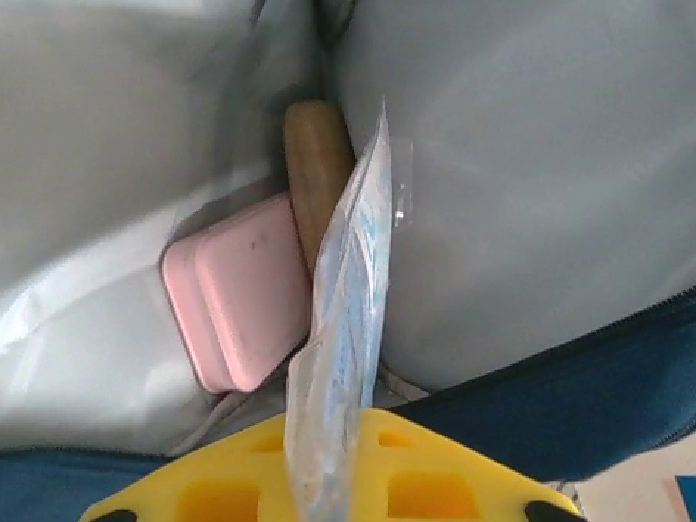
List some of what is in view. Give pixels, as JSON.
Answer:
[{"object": "pink case", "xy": [239, 308]}, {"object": "tan rod", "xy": [317, 170]}]

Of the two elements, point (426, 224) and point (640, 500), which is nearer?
point (426, 224)

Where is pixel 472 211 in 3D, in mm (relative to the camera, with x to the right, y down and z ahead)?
(58, -23, 274)

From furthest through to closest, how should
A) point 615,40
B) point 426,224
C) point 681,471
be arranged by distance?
point 681,471, point 426,224, point 615,40

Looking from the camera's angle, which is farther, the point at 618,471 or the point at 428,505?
the point at 618,471

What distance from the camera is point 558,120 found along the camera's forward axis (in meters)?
0.244

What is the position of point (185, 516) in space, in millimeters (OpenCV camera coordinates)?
(-19, 29, 67)

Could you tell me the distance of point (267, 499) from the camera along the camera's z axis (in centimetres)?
6.8

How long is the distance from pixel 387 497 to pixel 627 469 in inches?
31.09

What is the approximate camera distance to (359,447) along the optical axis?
7.9cm

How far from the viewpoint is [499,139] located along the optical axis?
0.260 m

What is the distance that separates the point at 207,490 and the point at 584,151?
218 mm

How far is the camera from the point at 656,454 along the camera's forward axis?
2.358ft

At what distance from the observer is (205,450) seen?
0.078m

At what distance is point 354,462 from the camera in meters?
0.075

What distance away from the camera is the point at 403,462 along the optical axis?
0.245 feet

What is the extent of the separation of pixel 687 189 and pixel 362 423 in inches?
7.79
